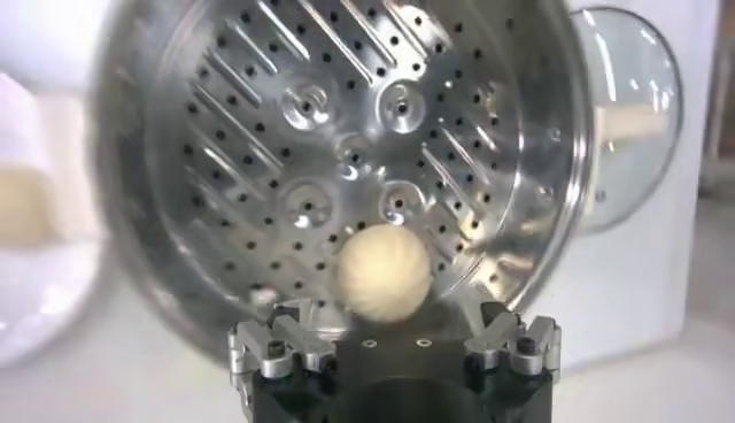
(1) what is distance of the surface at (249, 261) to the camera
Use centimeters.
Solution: 28.8 cm.
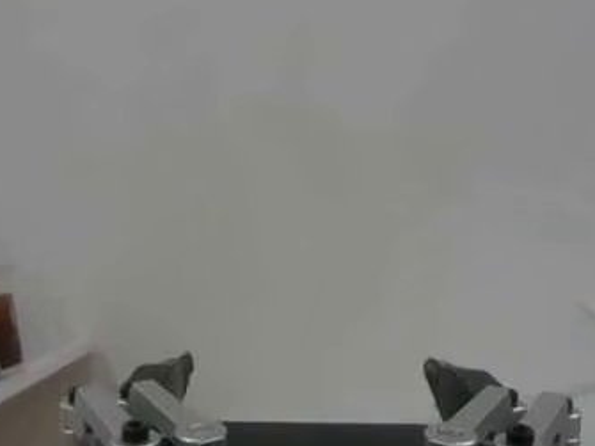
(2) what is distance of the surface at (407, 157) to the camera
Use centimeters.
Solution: 72.0 cm.
